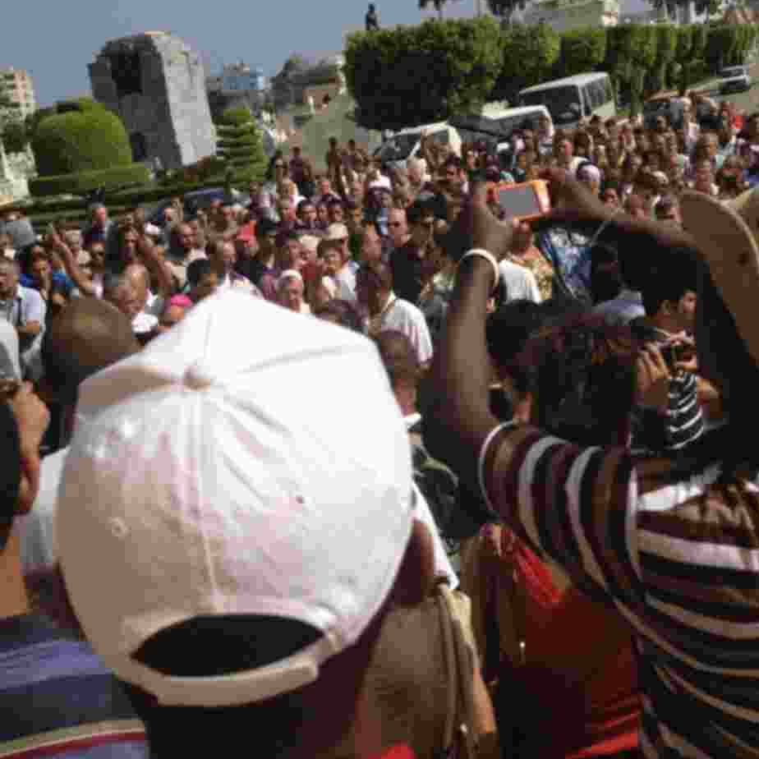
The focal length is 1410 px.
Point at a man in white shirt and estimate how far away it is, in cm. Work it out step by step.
Location: (63, 377)
Edges: (25, 575), (97, 299)
Size in the image = √((97 − 25)² + (575 − 299)²) = 285 px
Actual size ≈ 51.5 cm
Distance from the camera = focal length × actual size / size in the image = 1410 × 51.5 / 285 = 254.8 cm
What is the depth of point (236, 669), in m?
1.319
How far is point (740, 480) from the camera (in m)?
1.520
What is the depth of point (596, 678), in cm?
186.4
